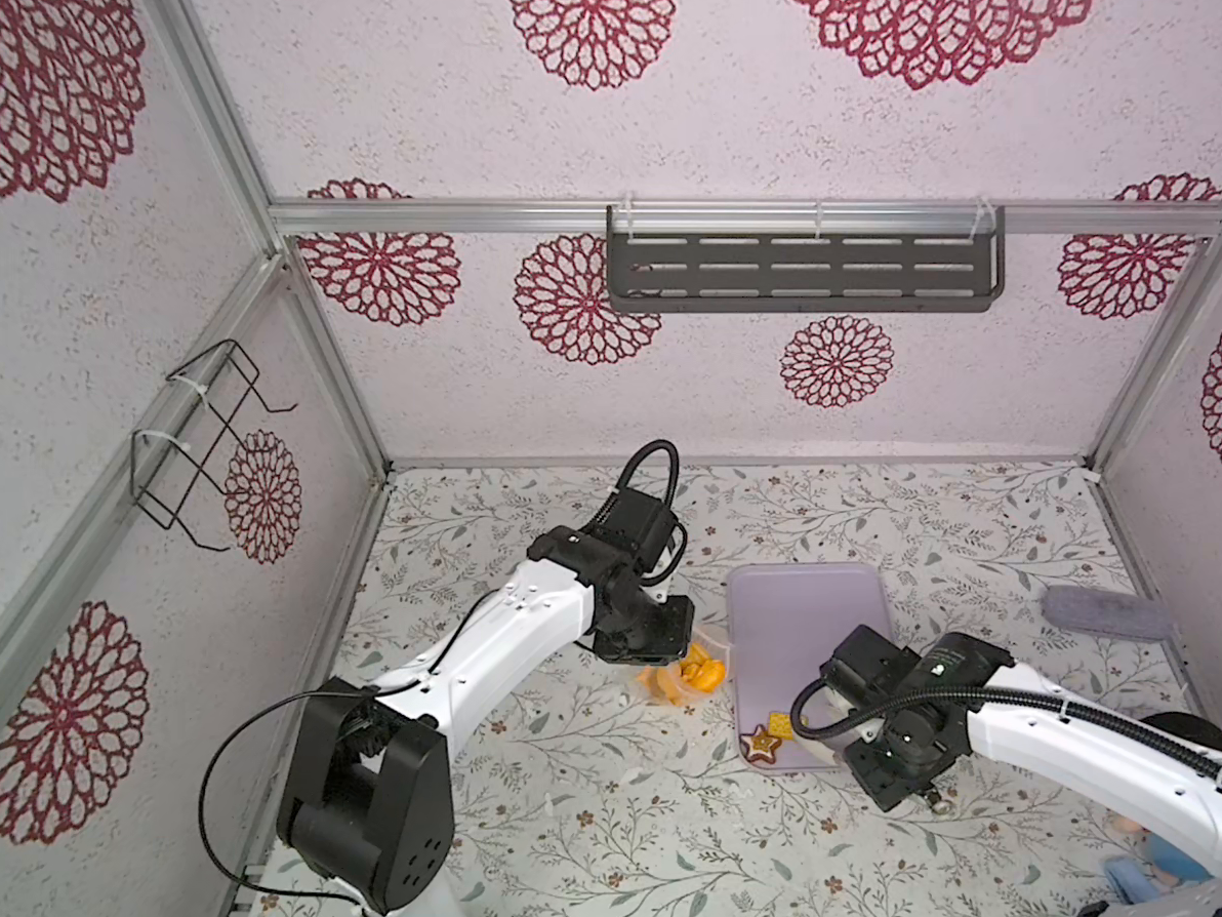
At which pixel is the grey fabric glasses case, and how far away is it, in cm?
(1095, 610), 102.0 cm
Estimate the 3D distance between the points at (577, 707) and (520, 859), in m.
0.189
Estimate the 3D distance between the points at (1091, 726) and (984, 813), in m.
0.433
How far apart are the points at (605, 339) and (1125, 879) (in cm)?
92.9
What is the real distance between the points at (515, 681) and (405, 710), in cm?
9.6
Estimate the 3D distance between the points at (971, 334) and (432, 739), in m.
0.947
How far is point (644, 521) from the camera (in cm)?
69.8
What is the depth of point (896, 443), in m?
1.275
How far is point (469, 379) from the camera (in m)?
1.147
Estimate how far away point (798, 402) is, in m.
1.210
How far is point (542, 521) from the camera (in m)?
1.165
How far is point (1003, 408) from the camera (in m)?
1.221
